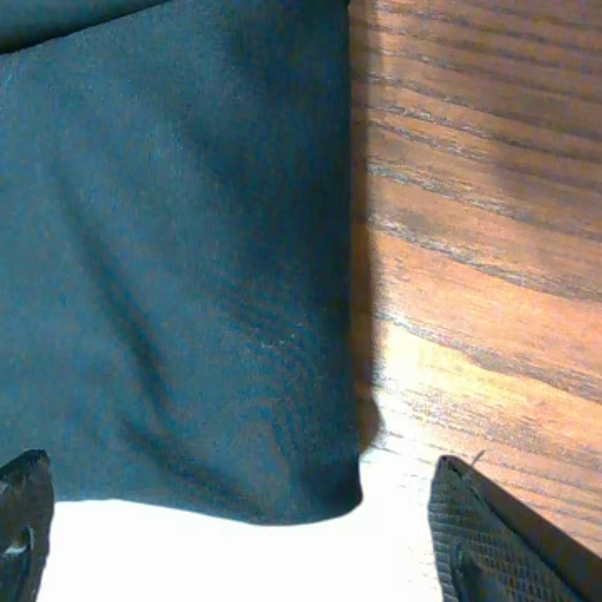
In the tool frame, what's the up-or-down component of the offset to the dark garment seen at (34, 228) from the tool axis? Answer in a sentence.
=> Measured in the wrist cam image, the dark garment's vertical distance from the end effector's aim line is 1.7 cm up.
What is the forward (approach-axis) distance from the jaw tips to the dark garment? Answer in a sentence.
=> The dark garment lies ahead of the gripper tips, along the gripper axis, by 10.3 cm.
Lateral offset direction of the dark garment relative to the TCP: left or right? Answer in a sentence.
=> In the photo, the dark garment is found to the left of the gripper.
